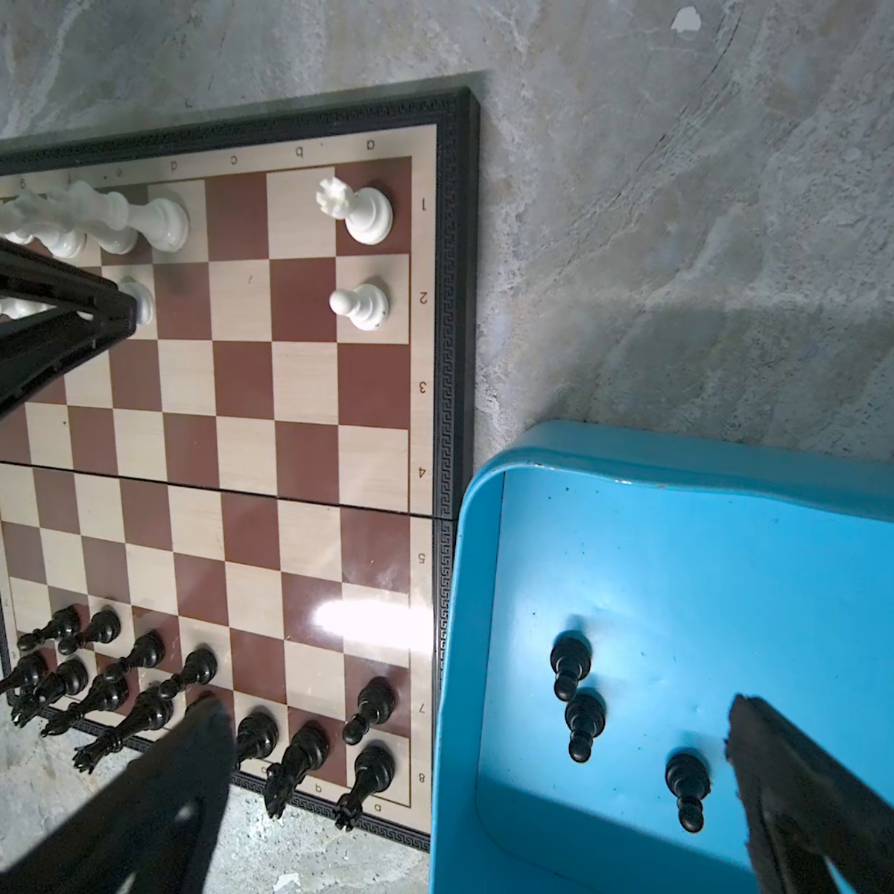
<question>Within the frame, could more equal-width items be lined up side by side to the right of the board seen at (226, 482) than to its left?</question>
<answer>Yes.</answer>
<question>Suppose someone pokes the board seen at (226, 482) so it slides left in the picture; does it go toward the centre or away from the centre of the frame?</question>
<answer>Away from the centre.</answer>
